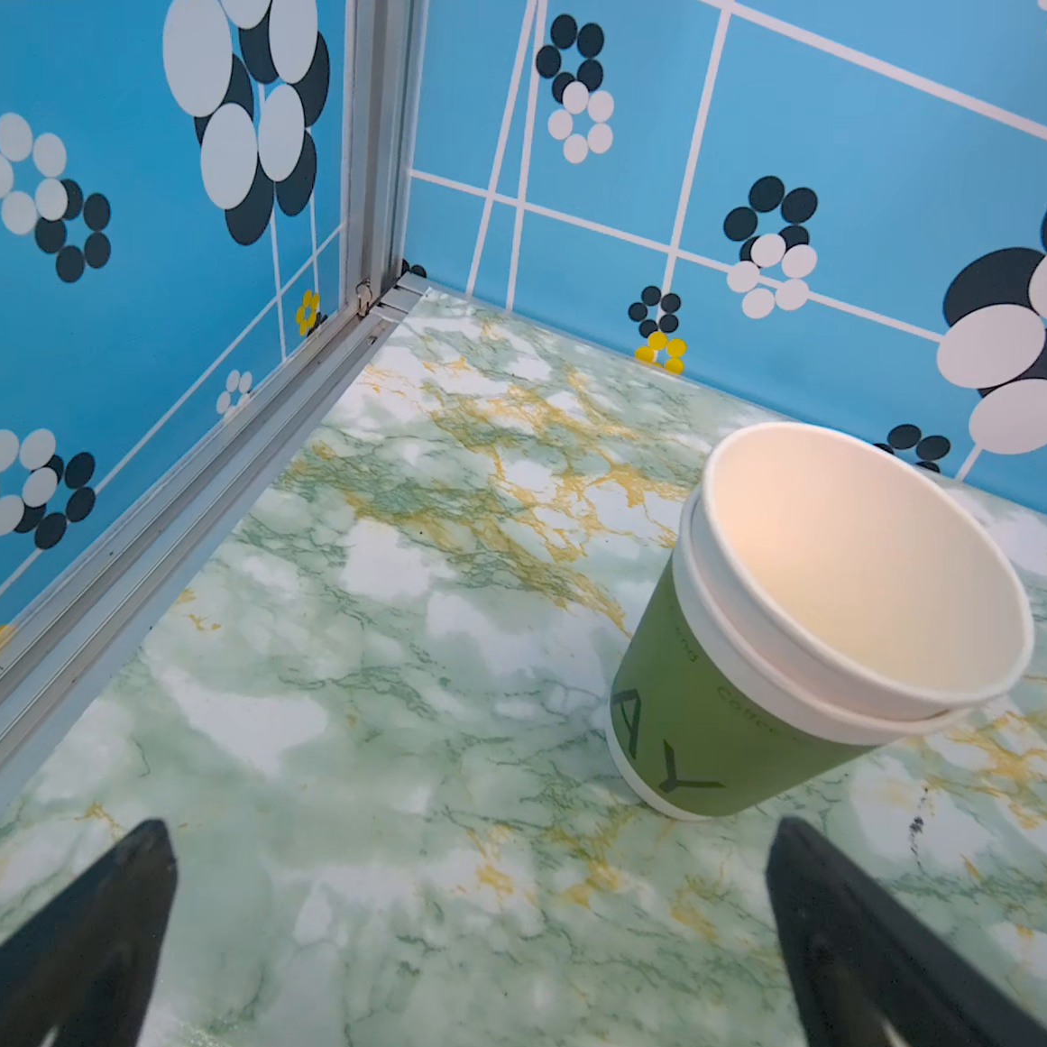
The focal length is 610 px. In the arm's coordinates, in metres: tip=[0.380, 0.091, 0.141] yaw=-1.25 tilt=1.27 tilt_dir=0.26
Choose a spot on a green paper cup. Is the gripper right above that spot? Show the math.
Green paper cup: at (690, 711)
Going straight down, the gripper lands at: (380, 1002)
Gap right in the image ≈ 0.083 m
Gap up in the image ≈ 0.061 m
Image right, in the arm's axes = (cos(yaw), sin(yaw)) = (cos(-1.25), sin(-1.25)) = (0.315, -0.949)
Image up, in the arm's axes = (-sin(yaw), cos(yaw)) = (0.949, 0.315)
Move = gap right × image right + gap up × image up = 0.083 × (0.315, -0.949) + 0.061 × (0.949, 0.315) = (0.084, -0.060) m
New position = tip + move = (0.380, 0.091) + (0.084, -0.060) = (0.464, 0.031) m
Distance to move = √(0.084² + (-0.060)²) = 0.103 m
Lined up (within 0.02 m)? 0.103 ≥ 0.02, so no
